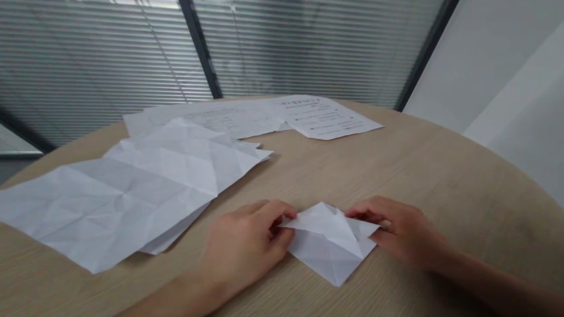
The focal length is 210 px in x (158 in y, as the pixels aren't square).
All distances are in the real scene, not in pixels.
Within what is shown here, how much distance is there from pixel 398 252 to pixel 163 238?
10.22 inches

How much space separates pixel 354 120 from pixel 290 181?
322mm

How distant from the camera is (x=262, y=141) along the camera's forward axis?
1.485ft

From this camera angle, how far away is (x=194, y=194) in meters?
0.296

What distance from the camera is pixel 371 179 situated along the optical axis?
344 mm

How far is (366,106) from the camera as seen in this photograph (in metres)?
0.658

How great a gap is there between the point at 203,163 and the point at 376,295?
0.317 metres

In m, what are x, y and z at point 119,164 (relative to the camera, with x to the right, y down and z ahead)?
(-0.235, 0.017, 0.363)

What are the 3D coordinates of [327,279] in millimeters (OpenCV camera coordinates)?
(44, 159, 182)

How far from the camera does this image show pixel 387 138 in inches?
18.32

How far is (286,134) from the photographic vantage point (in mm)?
482

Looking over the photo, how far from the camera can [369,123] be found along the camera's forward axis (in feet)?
1.742

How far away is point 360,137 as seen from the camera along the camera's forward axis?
18.47 inches

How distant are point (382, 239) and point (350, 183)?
149 mm

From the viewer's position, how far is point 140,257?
236mm

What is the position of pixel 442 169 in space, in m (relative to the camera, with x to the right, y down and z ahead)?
(0.304, 0.023, 0.365)
